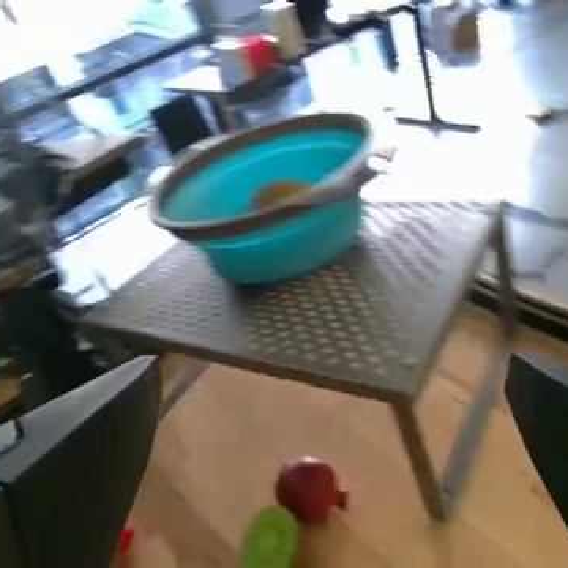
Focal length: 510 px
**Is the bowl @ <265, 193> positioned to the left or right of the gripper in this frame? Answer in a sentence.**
The lateral correction needed for the bowl @ <265, 193> is to the left.

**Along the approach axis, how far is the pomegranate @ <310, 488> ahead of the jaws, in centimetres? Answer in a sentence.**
The along-axis distance from the fingertips to the pomegranate @ <310, 488> works out to 19.2 centimetres.

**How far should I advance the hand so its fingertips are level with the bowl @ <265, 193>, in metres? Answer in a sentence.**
The axial distance from the jaws to the bowl @ <265, 193> is 0.340 metres.

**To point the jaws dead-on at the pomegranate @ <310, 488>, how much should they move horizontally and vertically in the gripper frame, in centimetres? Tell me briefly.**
Move the gripper 0.1 centimetres left and 20.8 centimetres down.

